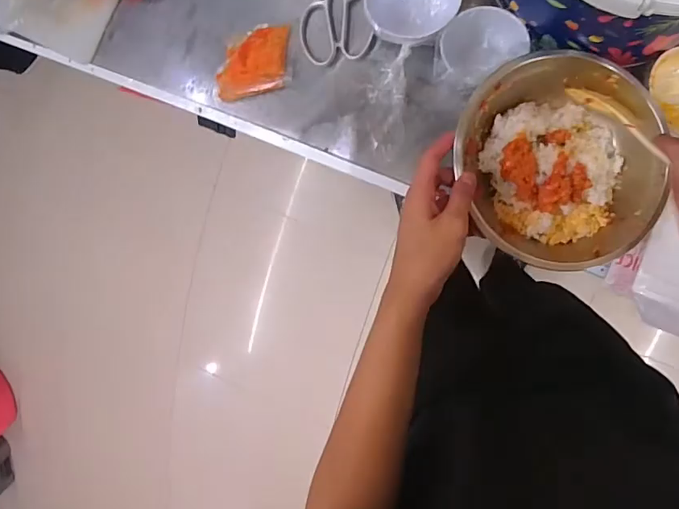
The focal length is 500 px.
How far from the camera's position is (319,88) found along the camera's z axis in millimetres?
543

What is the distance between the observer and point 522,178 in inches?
18.07

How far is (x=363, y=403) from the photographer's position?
1.257 feet

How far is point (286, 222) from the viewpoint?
4246 millimetres

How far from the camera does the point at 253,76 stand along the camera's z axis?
546 mm

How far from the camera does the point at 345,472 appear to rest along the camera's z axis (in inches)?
14.41

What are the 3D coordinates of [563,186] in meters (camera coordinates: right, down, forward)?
(0.214, -0.068, 0.443)

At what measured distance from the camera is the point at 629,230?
43.2cm

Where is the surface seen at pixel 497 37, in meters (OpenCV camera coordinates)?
(0.158, -0.243, 0.495)

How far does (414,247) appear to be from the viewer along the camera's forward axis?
41.0 cm

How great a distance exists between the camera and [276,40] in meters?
0.54
